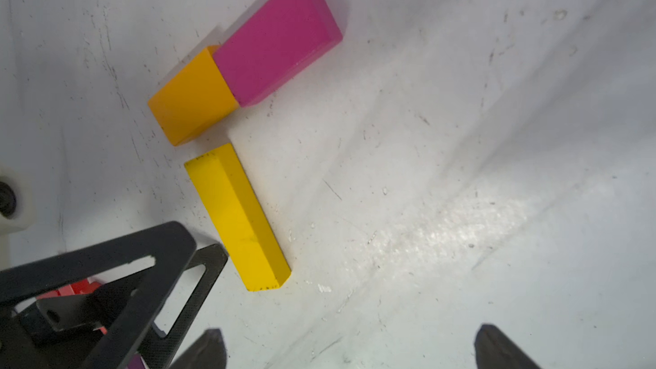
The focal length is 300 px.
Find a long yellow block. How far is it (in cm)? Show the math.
Position in the image: (216, 170)
Edge pixels: (206, 153), (272, 288)
Span in pixels = √((272 - 206)² + (288 - 153)²) = 150 px
Physical span ≈ 8.9 cm
Depth = focal length × physical span / span in pixels = 300 × 8.9 / 150 = 17.8 cm
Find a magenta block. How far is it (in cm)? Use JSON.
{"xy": [291, 31], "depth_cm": 13.3}
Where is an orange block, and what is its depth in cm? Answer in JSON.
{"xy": [195, 101], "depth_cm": 16.6}
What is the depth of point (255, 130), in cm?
17.7
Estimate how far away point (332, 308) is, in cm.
20.3
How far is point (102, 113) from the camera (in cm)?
22.2
